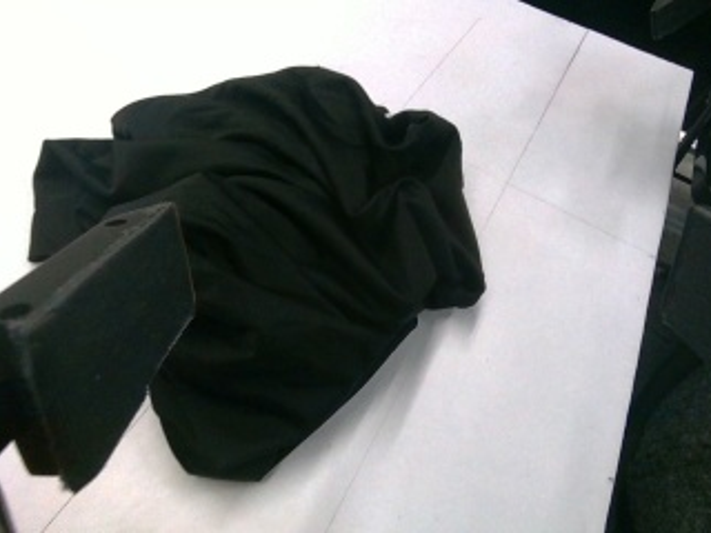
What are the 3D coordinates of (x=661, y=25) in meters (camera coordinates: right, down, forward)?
(0.200, -0.158, 0.297)

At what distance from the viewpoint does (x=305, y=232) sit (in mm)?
205

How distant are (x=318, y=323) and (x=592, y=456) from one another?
0.494 feet

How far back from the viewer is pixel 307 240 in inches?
8.10

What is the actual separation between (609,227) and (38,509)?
335 millimetres

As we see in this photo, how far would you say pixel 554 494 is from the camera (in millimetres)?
212

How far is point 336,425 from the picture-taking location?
0.724 feet

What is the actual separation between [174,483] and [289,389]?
0.205 feet

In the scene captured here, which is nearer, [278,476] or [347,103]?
[278,476]

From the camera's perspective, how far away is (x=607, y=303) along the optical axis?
27.5cm

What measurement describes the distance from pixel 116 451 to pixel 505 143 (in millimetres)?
300

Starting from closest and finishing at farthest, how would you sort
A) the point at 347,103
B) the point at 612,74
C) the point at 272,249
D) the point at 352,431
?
the point at 272,249, the point at 352,431, the point at 347,103, the point at 612,74

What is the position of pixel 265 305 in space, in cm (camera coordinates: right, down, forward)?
(-3.3, 1.4, 18.1)

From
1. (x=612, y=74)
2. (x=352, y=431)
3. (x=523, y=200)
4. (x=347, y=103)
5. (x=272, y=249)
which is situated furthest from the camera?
(x=612, y=74)

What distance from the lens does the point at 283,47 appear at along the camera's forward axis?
1.231ft

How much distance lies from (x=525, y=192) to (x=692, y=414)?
165 mm

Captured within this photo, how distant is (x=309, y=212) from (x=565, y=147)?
238 mm

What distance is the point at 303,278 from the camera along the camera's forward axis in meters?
0.19

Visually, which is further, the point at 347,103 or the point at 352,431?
the point at 347,103

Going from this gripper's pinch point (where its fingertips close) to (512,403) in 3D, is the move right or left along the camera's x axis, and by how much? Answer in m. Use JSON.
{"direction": "right", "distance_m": 0.064}

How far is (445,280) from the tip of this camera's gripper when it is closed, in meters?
0.13

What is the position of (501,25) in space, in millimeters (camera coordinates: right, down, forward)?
(134, -221, 431)

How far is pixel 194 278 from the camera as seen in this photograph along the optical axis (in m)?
0.18

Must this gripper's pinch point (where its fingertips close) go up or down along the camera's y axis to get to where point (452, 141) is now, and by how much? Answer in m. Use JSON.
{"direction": "up", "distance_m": 0.063}

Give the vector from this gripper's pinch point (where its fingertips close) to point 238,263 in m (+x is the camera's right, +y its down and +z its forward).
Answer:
(-0.057, 0.003, 0.075)

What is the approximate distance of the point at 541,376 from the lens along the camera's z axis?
244 mm

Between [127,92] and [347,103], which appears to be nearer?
[347,103]
